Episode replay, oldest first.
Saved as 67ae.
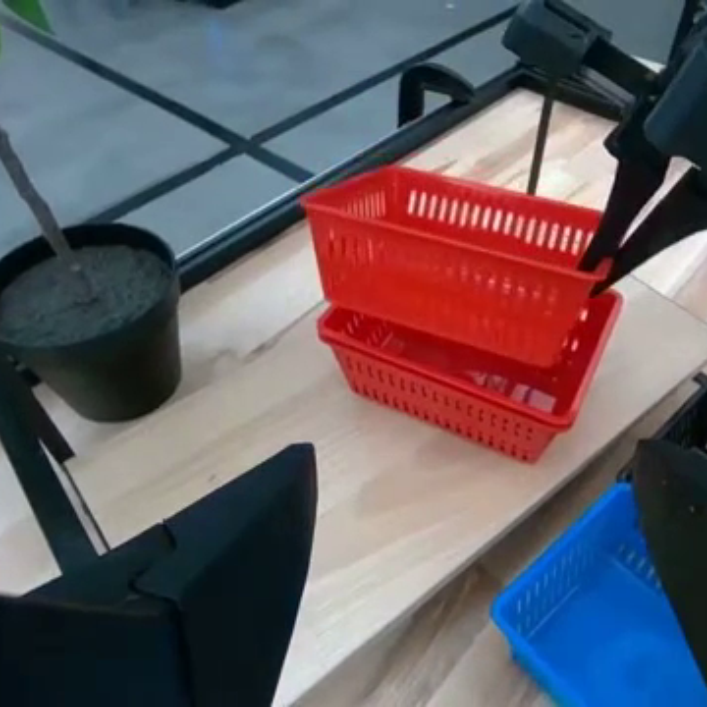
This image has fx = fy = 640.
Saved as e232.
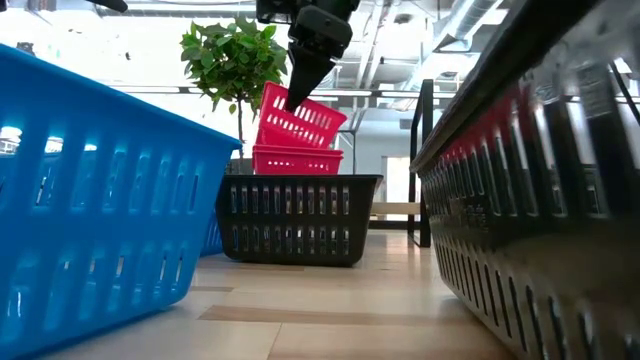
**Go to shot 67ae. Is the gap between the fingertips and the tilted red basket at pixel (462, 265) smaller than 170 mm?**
nope

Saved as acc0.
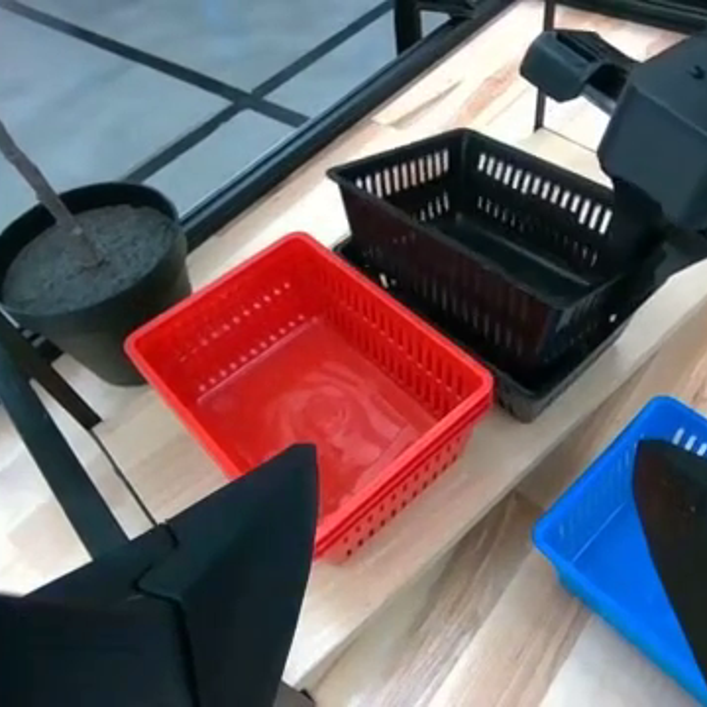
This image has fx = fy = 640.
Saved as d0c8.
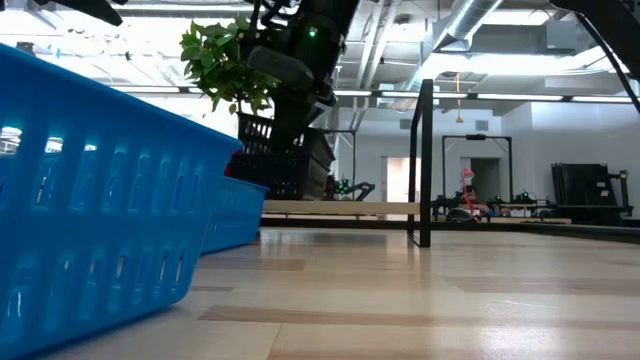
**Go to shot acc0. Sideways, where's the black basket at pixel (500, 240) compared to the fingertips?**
right 43 mm

